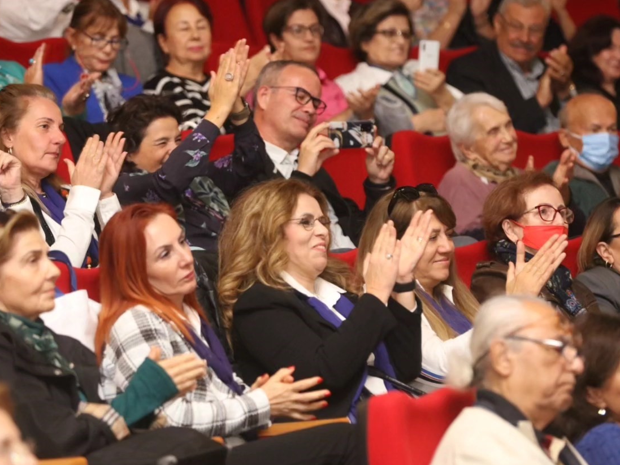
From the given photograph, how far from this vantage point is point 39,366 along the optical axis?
4271 millimetres

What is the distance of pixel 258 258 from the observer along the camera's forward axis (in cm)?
567

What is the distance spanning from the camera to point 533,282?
5.81 m

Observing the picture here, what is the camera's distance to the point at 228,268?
5694 millimetres

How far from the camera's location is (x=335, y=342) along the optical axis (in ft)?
17.1

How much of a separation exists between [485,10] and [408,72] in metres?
1.74

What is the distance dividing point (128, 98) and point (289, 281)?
297cm

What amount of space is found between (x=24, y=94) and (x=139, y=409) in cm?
205

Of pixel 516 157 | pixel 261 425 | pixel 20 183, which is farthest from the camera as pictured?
pixel 516 157

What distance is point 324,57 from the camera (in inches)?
380

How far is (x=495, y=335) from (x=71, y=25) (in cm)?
408

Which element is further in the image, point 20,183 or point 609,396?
point 20,183

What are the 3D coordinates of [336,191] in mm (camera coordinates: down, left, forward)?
(-131, -85, 7515)

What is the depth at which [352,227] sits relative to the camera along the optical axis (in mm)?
7472

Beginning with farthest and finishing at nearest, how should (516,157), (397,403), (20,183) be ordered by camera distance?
(516,157), (20,183), (397,403)

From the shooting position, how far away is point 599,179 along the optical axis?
8.98m

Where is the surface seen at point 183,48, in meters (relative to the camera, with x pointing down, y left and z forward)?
(-0.66, 0.45, 8.44)

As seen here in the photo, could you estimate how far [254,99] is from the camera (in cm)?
782

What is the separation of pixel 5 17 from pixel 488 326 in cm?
474

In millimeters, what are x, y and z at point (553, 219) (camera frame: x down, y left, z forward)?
(-38, -703, 6754)

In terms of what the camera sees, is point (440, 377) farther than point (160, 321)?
Yes

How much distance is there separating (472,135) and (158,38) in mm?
1302

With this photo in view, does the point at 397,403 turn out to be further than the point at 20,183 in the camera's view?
No
